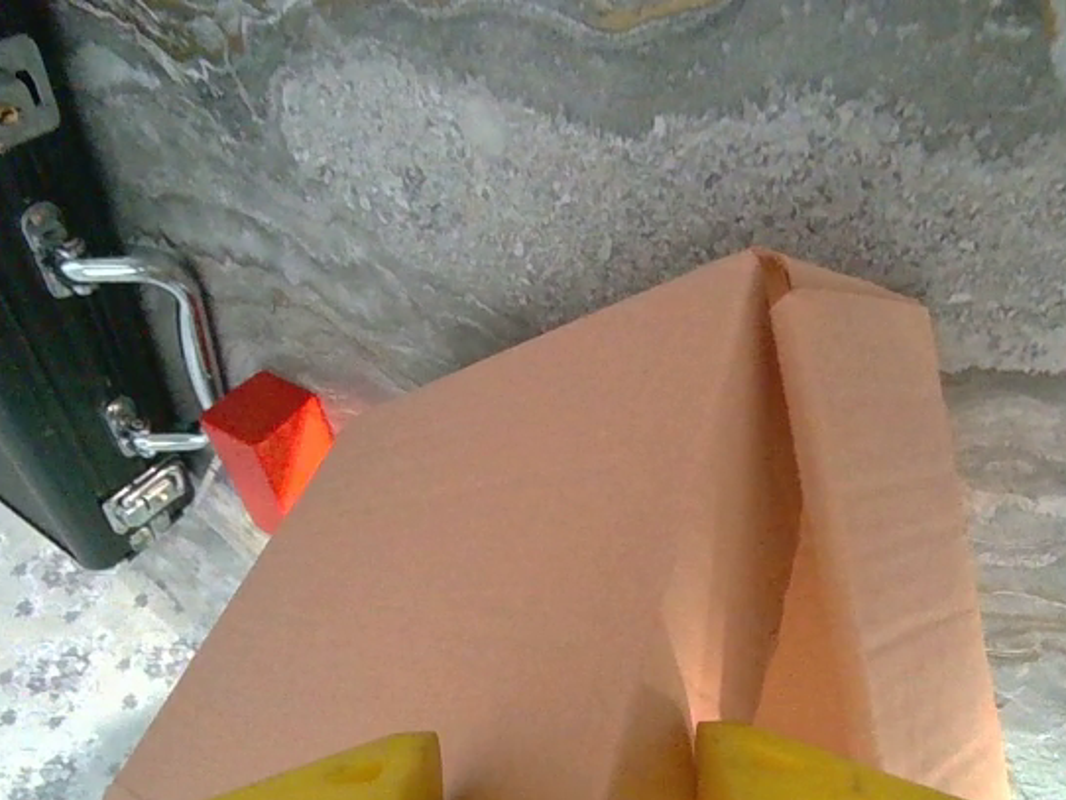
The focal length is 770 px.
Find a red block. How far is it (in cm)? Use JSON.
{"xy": [270, 433], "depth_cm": 25.7}
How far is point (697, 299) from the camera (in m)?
0.12
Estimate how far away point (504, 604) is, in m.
0.12
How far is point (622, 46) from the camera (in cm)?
12.8
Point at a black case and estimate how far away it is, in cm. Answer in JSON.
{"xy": [26, 362], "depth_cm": 25.6}
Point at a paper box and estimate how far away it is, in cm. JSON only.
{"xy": [537, 561], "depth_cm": 11.5}
